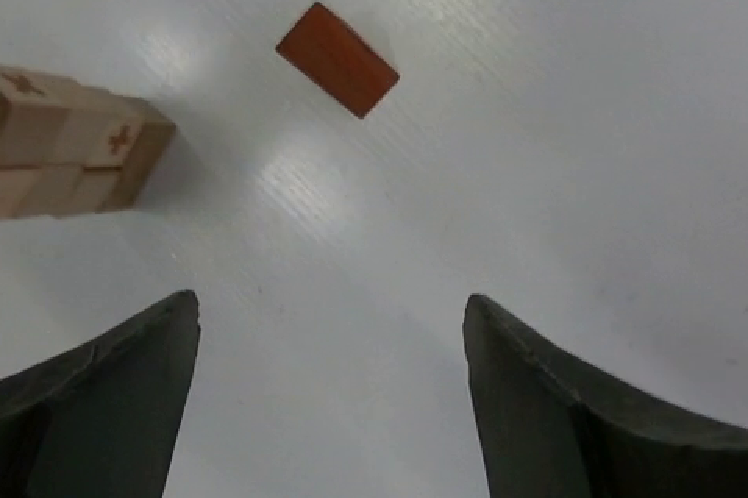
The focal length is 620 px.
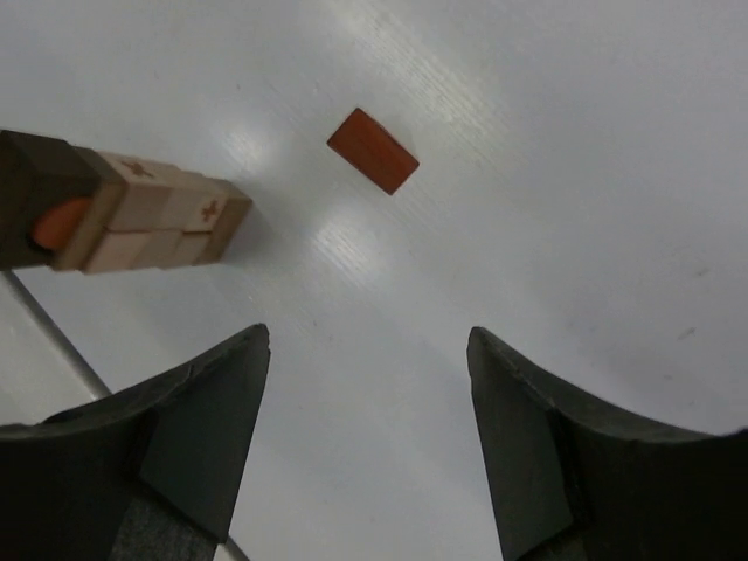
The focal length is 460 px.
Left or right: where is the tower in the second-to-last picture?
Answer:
left
